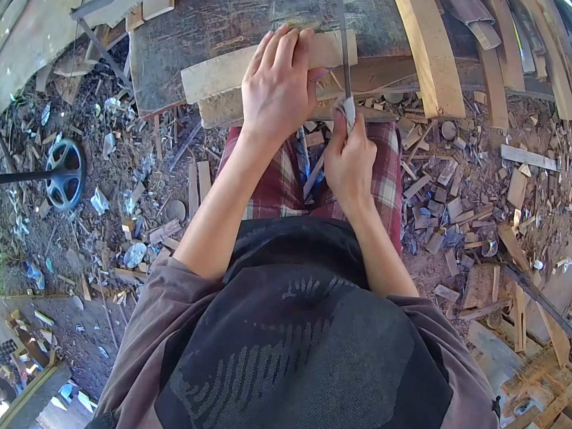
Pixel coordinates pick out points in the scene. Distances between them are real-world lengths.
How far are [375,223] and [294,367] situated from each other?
0.225 m

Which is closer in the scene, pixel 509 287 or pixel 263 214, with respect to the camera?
pixel 263 214

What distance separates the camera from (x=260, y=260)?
0.359 m

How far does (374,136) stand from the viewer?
1.644 feet

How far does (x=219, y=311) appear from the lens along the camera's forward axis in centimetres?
23.2

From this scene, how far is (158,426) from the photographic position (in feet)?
0.391

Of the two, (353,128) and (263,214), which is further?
(263,214)

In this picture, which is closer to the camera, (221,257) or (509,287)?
(221,257)

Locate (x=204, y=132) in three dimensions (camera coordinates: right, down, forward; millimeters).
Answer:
(-340, -344, 983)

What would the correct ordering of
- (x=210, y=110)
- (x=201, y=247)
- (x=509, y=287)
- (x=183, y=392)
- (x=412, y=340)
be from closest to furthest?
(x=183, y=392) → (x=412, y=340) → (x=201, y=247) → (x=210, y=110) → (x=509, y=287)

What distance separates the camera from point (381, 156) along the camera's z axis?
488mm

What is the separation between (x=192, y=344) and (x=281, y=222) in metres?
0.259

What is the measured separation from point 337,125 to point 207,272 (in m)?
0.246

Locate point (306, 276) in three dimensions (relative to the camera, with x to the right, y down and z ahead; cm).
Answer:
(2.4, 7.4, 29.9)

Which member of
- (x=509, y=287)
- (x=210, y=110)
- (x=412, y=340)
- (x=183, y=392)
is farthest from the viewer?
(x=509, y=287)

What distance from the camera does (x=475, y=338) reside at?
106.2 centimetres

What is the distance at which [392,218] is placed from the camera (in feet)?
1.499

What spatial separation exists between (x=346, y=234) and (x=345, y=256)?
0.151 ft

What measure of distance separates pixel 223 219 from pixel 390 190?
328mm

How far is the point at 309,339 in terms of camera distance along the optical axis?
0.224 m

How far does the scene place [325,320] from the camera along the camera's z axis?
0.237m

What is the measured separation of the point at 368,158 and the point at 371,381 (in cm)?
25.7

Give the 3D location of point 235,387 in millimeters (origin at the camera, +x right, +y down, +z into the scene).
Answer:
(-41, 136, 164)
